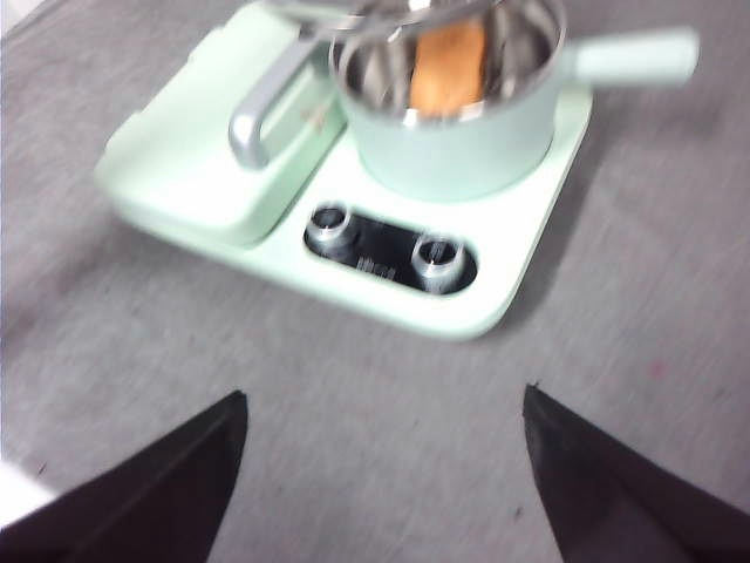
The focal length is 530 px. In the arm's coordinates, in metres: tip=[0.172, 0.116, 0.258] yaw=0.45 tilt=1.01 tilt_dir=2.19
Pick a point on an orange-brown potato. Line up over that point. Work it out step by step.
Orange-brown potato: at (449, 65)
Going straight down, the gripper lands at: (483, 559)
Offset right in the picture ≈ 0.018 m (measured in the arm's xy plane; from this camera angle, the point appears left of the landing spot)
Offset up in the picture ≈ 0.268 m
Picture right, in the arm's axes = (cos(yaw), sin(yaw)) = (cos(0.45), sin(0.45)) = (0.900, 0.435)
Picture up, in the arm's axes = (-sin(yaw), cos(yaw)) = (-0.435, 0.900)
Move = offset right × picture right + offset up × picture up = 0.018 × (0.900, 0.435) + 0.268 × (-0.435, 0.900) = (-0.100, 0.249) m
Target = tip + move = (0.172, 0.116) + (-0.100, 0.249) = (0.072, 0.365) m
Length of the move = √((-0.100)² + 0.249²) = 0.268 m
Lined up already (within 0.02 m)? 0.268 ≥ 0.02, so no
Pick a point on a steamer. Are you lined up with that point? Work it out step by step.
Steamer: at (451, 153)
Going straight down, the gripper lands at: (483, 559)
Offset right in the picture ≈ 0.012 m (measured in the arm's xy plane; from this camera angle, the point appears left of the landing spot)
Offset up in the picture ≈ 0.216 m
Picture right, in the arm's axes = (cos(yaw), sin(yaw)) = (cos(0.45), sin(0.45)) = (0.900, 0.435)
Picture up, in the arm's axes = (-sin(yaw), cos(yaw)) = (-0.435, 0.900)
Move = offset right × picture right + offset up × picture up = 0.012 × (0.900, 0.435) + 0.216 × (-0.435, 0.900) = (-0.083, 0.200) m
Target = tip + move = (0.172, 0.116) + (-0.083, 0.200) = (0.089, 0.316) m
Length of the move = √((-0.083)² + 0.200²) = 0.217 m
Lined up (within 0.02 m)? 0.217 ≥ 0.02, so no
